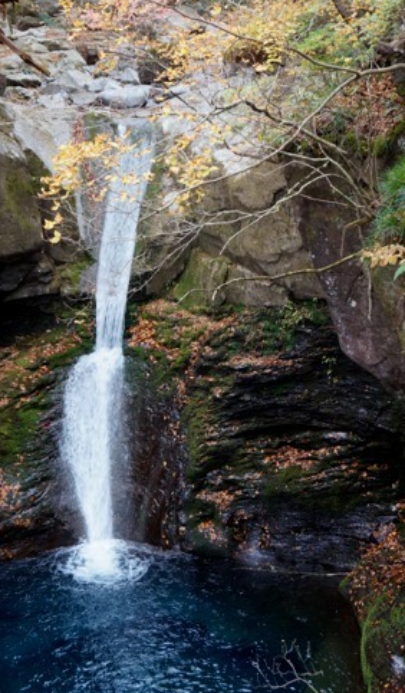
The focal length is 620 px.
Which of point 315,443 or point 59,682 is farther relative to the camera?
point 315,443

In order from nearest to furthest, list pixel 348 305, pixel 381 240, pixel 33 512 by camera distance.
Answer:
pixel 381 240 → pixel 348 305 → pixel 33 512

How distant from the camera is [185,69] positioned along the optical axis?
8.92m

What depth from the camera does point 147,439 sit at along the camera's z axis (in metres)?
11.3

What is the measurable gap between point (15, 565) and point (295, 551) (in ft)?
15.4

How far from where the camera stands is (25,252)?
11.6m

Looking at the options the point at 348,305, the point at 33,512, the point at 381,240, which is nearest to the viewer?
the point at 381,240

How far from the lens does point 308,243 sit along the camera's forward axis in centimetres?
948

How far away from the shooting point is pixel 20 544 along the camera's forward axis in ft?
34.4

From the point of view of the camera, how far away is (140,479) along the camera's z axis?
11103 mm

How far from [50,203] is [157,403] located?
464cm

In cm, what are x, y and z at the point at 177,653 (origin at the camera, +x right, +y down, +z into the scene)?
(-33, 412, 810)

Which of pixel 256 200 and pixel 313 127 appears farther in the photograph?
pixel 256 200

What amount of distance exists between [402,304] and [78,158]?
12.0 feet

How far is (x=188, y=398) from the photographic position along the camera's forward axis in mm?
11062

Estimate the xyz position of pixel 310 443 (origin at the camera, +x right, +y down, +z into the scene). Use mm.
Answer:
(1811, 1627, 10435)

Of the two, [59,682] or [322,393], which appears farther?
[322,393]

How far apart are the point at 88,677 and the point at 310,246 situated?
671cm

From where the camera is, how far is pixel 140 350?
11916 mm

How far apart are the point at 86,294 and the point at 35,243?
1.42 metres

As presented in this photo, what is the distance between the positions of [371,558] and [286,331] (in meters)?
3.79

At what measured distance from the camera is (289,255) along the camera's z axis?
1049 cm

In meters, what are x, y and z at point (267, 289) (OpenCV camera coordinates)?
(1.10, -0.94, 10.68)
